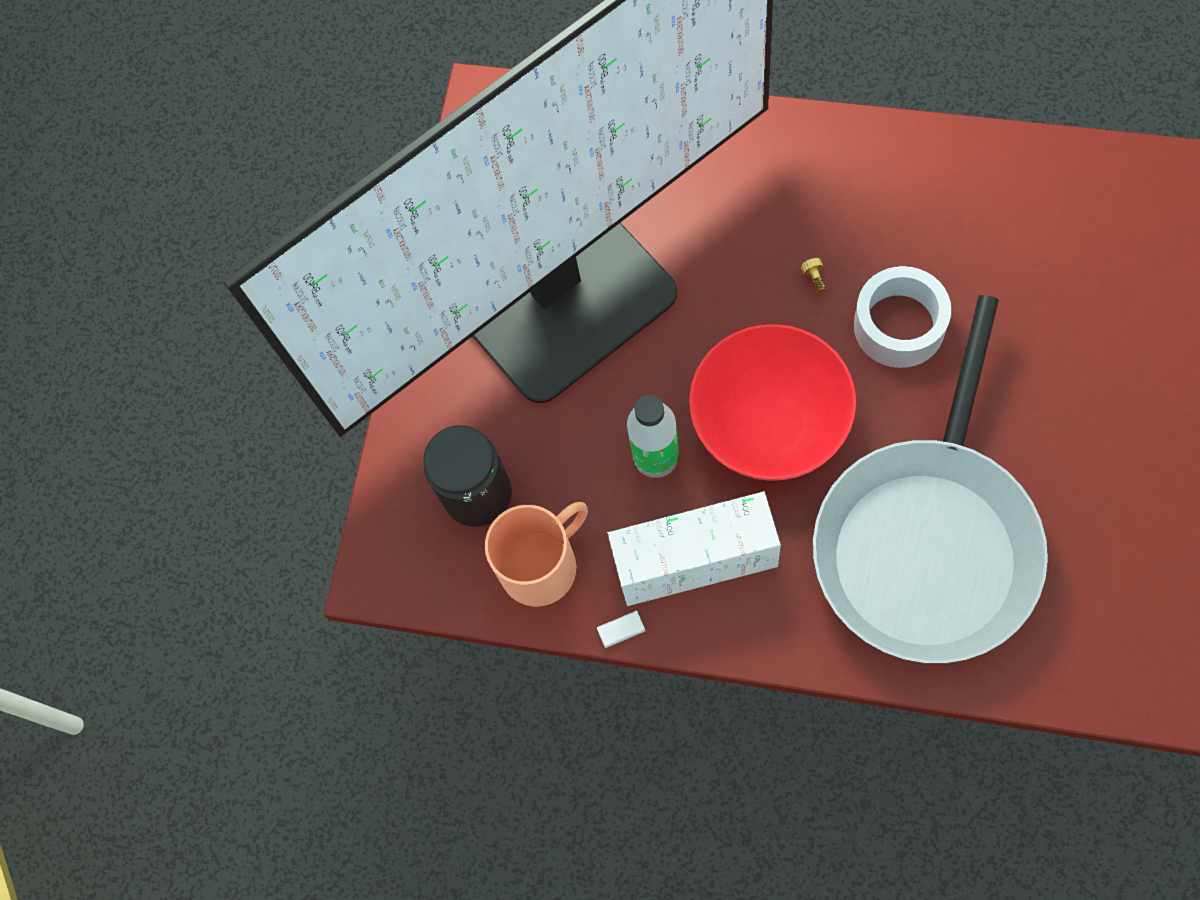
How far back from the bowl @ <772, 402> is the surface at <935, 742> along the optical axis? 0.54 metres
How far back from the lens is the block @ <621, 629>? 1.56 metres
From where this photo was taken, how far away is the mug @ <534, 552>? 1.60 metres
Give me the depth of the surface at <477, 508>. 1.56 metres
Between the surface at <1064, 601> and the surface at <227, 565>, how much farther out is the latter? 0.82 metres
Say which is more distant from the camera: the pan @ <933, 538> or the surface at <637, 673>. the surface at <637, 673>
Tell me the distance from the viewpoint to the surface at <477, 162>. 1.33 metres
